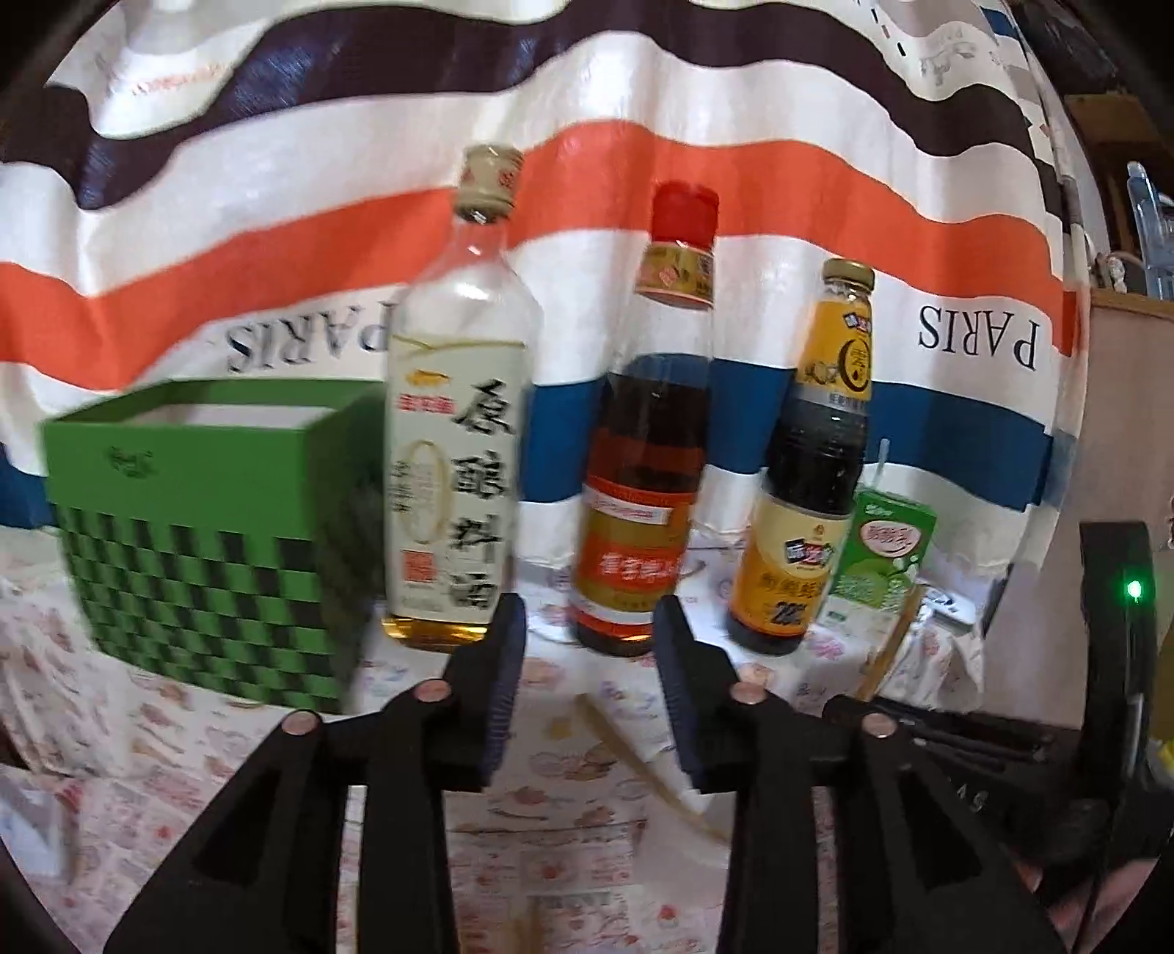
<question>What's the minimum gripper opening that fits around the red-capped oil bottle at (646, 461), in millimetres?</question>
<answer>54</answer>
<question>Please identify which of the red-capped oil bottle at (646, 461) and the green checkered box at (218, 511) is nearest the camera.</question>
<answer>green checkered box</answer>
